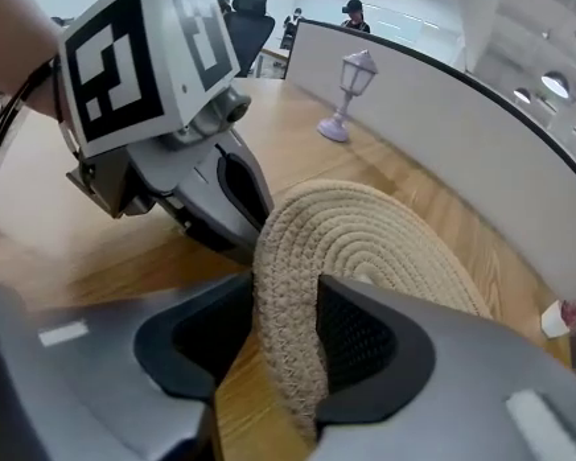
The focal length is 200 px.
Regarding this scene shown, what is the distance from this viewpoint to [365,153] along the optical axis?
0.40 m

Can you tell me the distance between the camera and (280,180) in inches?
10.68

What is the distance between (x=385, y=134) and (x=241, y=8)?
53.22 inches

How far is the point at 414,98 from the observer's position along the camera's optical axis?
388mm

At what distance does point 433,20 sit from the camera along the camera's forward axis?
7.237ft

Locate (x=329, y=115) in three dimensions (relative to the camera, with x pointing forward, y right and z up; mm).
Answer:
(489, 120, 318)

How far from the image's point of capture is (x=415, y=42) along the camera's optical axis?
9.092 ft

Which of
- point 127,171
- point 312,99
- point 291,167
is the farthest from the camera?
point 312,99

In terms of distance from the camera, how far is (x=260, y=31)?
0.82 meters

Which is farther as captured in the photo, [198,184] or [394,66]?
[394,66]

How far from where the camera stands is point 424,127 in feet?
1.34

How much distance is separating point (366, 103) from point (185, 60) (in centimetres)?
59.5

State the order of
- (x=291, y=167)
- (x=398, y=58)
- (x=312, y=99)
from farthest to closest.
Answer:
(x=312, y=99) → (x=398, y=58) → (x=291, y=167)

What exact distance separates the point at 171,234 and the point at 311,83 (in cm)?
68.8

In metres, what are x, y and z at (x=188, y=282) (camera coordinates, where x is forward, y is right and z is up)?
(0.176, -0.090, -0.050)

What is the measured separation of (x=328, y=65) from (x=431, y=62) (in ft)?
1.08

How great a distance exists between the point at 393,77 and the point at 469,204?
0.40 m

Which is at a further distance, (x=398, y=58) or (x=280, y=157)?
(x=398, y=58)

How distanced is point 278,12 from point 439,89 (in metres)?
6.96

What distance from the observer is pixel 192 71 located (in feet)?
0.21

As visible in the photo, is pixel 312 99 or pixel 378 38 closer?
pixel 378 38

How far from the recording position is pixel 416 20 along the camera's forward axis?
7.910 feet

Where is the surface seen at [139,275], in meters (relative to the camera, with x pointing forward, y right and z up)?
(0.164, -0.136, -0.048)
